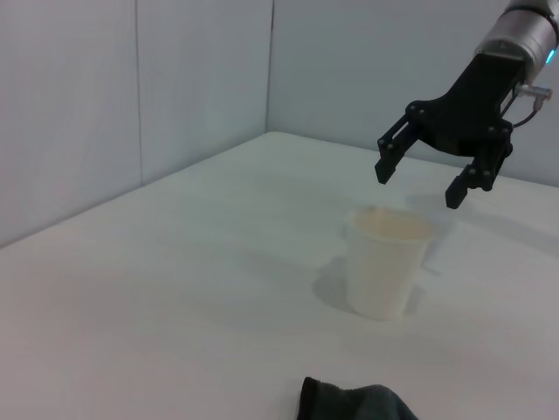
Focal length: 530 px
The cup near (384, 263) appears at a camera distance of 44 centimeters.
The range from the camera to the spot at (22, 239) is 55 centimeters.
Looking through the camera, the spot at (558, 273) is about 57 centimeters away.
The estimated depth of the spot at (244, 315) from the camera is 45 centimeters.
The image puts the spot at (16, 105) at a depth of 52 centimeters.
The distance from the camera to the spot at (386, 288) is 45 centimeters.
